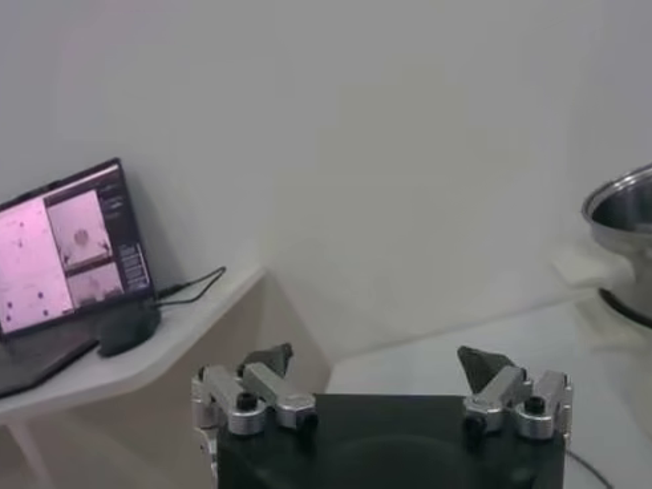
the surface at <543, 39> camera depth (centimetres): 58.4
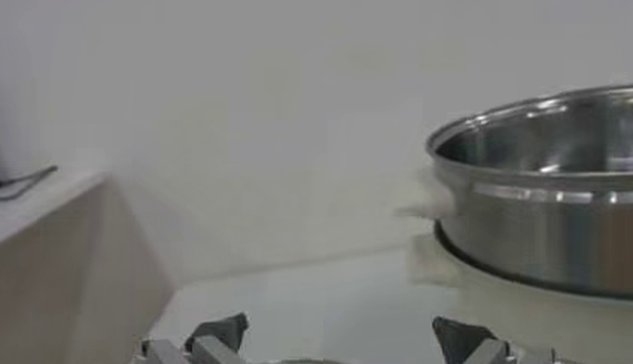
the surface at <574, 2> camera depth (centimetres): 64.0
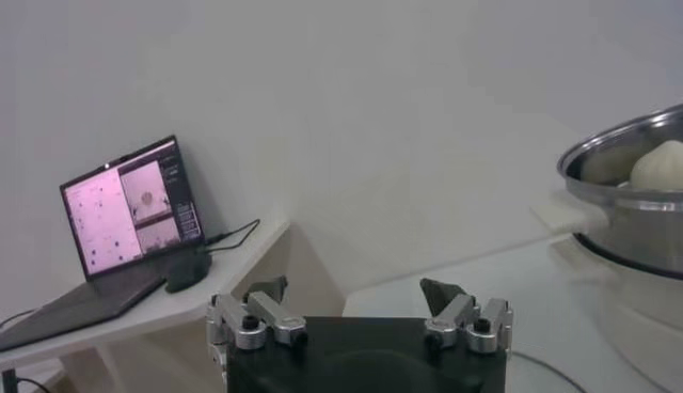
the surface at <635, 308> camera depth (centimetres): 32.1
